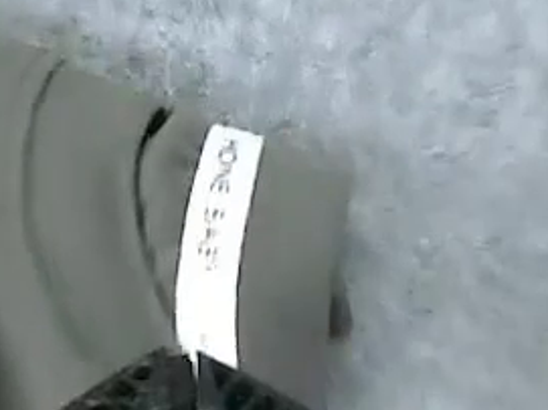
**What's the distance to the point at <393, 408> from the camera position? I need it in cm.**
20.4 centimetres, roughly.

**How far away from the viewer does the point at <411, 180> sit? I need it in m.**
I'd say 0.204 metres.

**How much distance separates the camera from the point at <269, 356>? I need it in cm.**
Approximately 17.2 centimetres.

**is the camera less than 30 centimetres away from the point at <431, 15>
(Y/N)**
Y

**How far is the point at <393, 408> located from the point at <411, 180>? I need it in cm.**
It comes to 5.1 centimetres.

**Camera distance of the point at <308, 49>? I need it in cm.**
It's 20.0 centimetres away.

